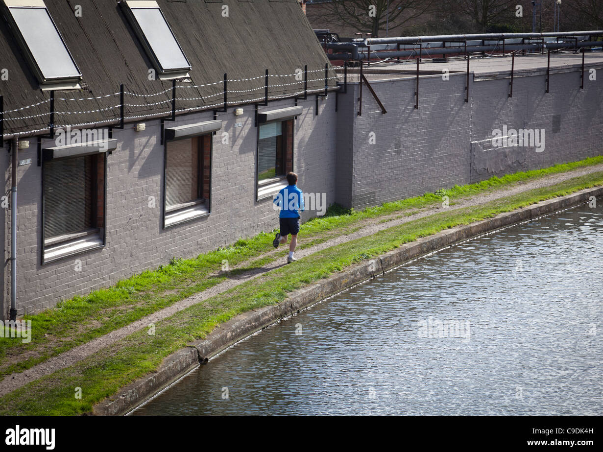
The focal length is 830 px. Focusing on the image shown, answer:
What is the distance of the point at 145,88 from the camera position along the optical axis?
42.4 feet

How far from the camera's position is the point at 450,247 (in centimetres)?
1635

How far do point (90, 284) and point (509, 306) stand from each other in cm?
611

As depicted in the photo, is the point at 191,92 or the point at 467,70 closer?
the point at 191,92

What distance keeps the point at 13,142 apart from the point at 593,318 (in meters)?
8.14

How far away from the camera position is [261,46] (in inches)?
638

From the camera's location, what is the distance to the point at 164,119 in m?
13.0

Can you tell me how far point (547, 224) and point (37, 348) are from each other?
12322mm

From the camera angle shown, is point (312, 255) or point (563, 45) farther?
point (563, 45)

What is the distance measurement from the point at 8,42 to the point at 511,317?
7.83m

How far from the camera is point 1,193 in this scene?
1019cm

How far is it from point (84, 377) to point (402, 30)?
50625 millimetres

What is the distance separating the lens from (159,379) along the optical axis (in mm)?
8990

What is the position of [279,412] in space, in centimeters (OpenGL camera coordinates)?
(-22, -190, -843)

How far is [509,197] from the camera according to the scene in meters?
20.6

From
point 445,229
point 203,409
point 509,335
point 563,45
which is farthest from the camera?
point 563,45

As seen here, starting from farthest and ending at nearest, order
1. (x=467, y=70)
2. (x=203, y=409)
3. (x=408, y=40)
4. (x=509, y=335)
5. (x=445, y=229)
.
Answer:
(x=408, y=40), (x=467, y=70), (x=445, y=229), (x=509, y=335), (x=203, y=409)

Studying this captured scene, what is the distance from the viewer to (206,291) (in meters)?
12.4

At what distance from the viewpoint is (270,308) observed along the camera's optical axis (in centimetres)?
1141

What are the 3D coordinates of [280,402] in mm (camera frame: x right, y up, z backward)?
(-220, -1849, -8681)

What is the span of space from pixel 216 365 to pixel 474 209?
10579mm

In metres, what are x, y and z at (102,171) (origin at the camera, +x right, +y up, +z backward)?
(-2.85, 0.79, -11.89)

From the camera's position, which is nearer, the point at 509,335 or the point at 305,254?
the point at 509,335
